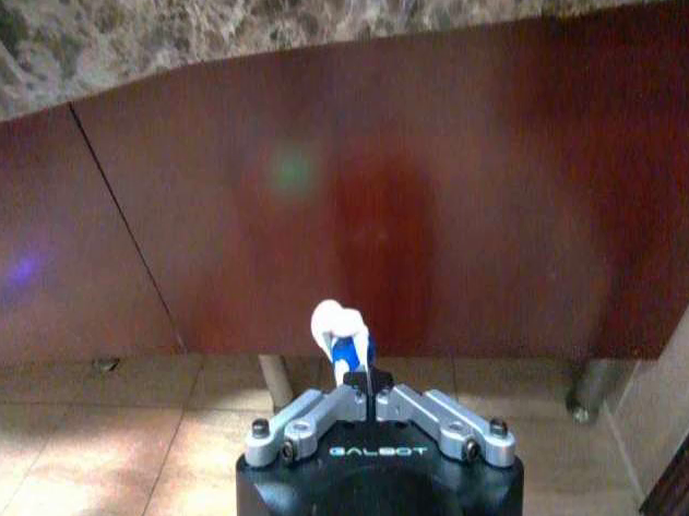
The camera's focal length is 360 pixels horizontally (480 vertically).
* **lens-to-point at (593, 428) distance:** 66.4cm
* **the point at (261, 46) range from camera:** 32.5cm
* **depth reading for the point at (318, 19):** 31.2cm
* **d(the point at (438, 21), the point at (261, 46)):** 15.8cm
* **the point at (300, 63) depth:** 34.1cm
